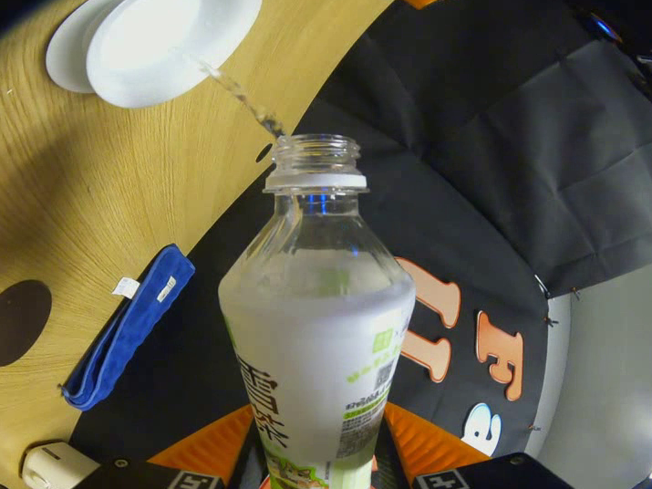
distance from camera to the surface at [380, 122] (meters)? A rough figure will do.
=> Close to 0.74 meters.
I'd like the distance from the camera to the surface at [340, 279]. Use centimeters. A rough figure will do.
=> Its depth is about 7 centimeters.
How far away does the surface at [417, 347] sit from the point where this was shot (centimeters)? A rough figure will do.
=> That's 61 centimeters.
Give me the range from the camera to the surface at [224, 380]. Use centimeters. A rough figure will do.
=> It's 42 centimeters away.
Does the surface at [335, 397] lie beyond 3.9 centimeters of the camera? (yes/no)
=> Yes.
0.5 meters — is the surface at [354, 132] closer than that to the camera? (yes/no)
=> No.
